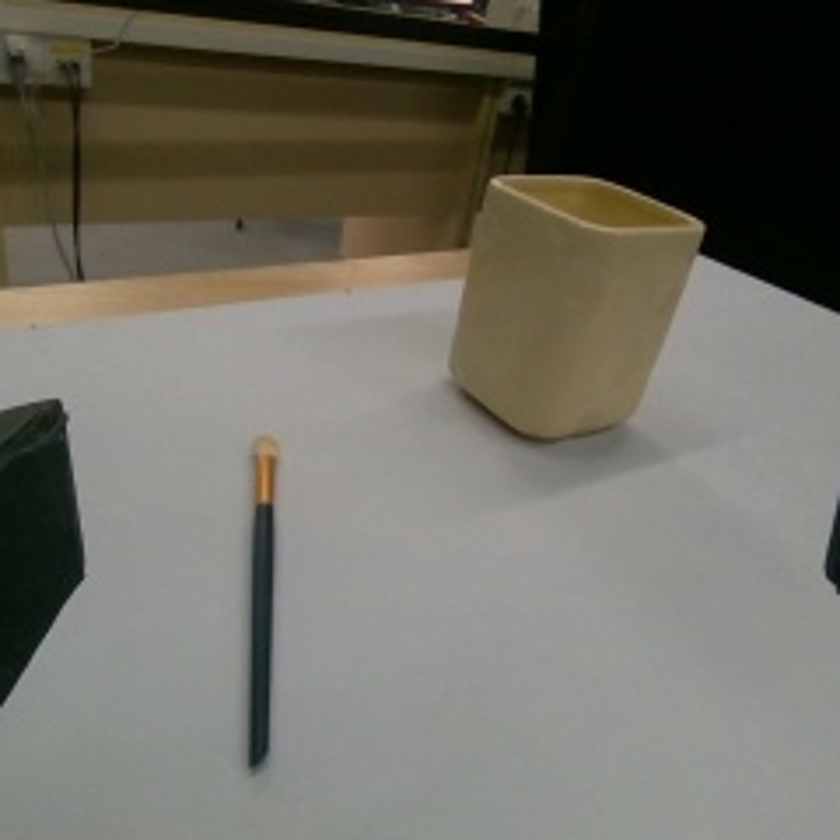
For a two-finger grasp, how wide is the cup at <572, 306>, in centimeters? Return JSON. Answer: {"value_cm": 10.2}
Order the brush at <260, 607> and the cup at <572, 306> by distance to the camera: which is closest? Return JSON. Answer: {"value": "brush"}
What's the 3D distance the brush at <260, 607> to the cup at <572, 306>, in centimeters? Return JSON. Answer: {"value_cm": 18.6}
